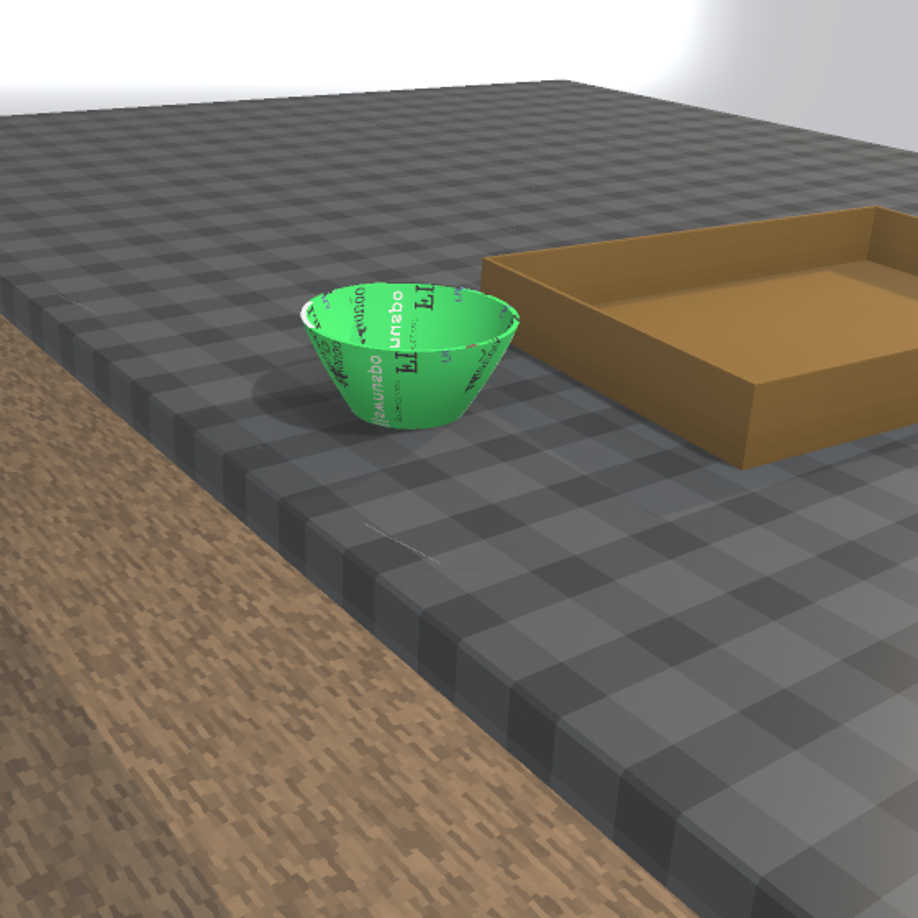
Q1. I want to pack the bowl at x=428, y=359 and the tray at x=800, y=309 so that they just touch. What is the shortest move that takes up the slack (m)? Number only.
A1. 0.048

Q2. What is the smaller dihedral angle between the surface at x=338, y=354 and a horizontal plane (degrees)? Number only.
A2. 68

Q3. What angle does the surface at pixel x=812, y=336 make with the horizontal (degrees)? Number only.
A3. 0

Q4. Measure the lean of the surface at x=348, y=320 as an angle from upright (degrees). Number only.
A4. 25

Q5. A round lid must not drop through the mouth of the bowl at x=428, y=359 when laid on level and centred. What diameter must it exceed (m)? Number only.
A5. 0.103

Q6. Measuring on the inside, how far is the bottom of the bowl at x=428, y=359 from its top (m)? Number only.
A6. 0.047

